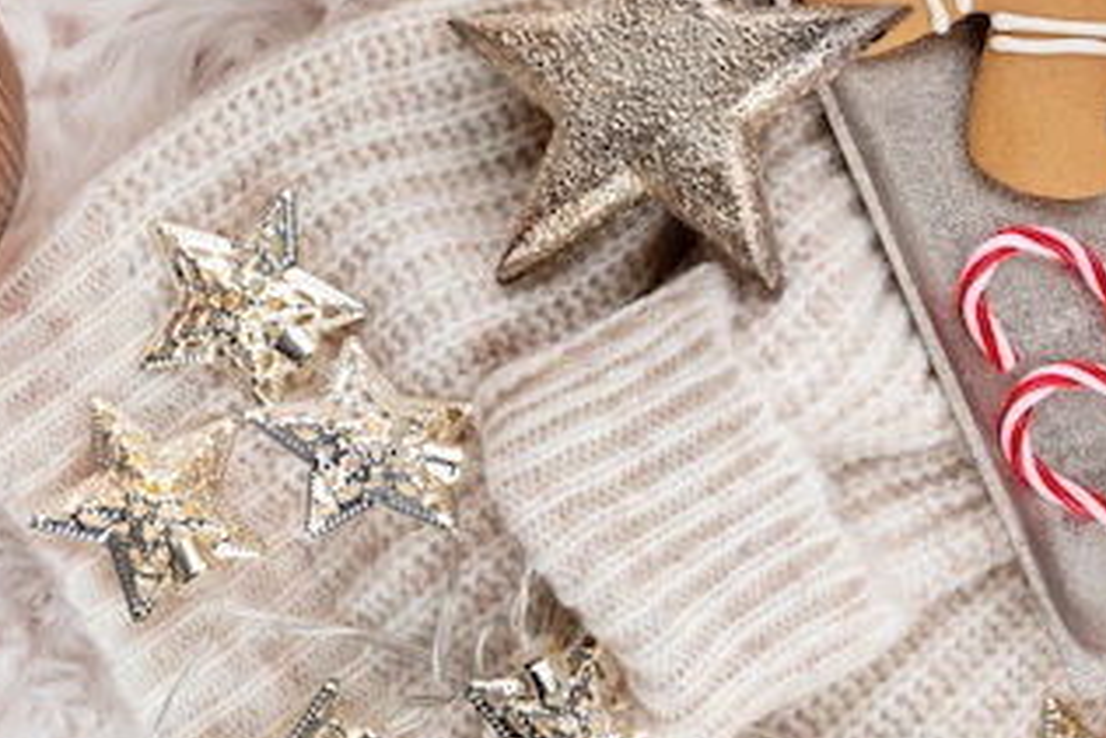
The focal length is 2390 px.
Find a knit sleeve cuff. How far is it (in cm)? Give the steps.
Position in the image: (684, 519)
Edge pixels: (572, 341), (799, 697)
Size in pixels = √((799 - 572)² + (697 - 341)²) = 422 px
Physical size ≈ 9.2 cm
Distance from the camera = focal length × physical size / size in pixels = 2390 × 9.2 / 422 = 52.1 cm
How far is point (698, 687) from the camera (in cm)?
51.7
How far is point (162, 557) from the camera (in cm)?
53.1
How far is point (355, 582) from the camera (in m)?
0.55
